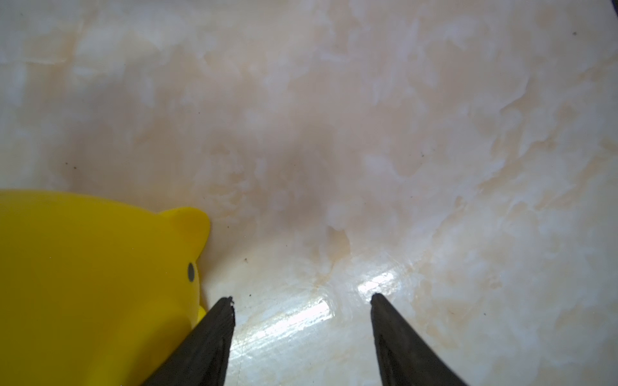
- How far back from the lens is point (463, 232), in inches? A rough figure will do. Answer in JSON.
- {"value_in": 5}
- How far away from the viewer does point (64, 144) sit, in inches? A rough figure will do. Answer in JSON.
- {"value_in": 5}
- need distance point (523, 139) to point (69, 174)
Answer in inches. A rough figure will do. Answer in JSON.
- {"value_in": 11}
- From where this photo was taken, how far away is point (281, 334), in inches? A rough figure will do. Answer in JSON.
- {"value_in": 6}
- Estimate depth: point (110, 103). Answer in inches. A rough figure will do. Answer in JSON.
- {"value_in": 5}
- Point (64, 144) from point (463, 232), distance, in inches? A rough figure will do. Answer in JSON.
- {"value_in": 10}
- what is distance of point (69, 174) to the camera
Answer in inches. A rough figure will do. Answer in JSON.
- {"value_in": 5}
